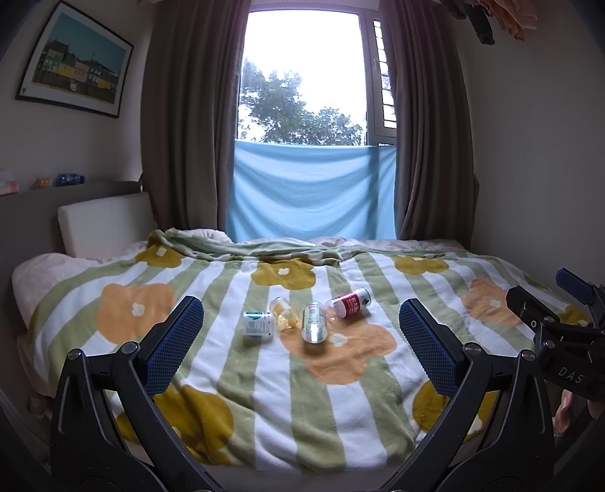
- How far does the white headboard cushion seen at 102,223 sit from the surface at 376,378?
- 115 cm
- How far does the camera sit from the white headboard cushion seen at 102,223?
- 75 cm
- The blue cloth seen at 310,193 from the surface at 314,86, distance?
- 72 cm
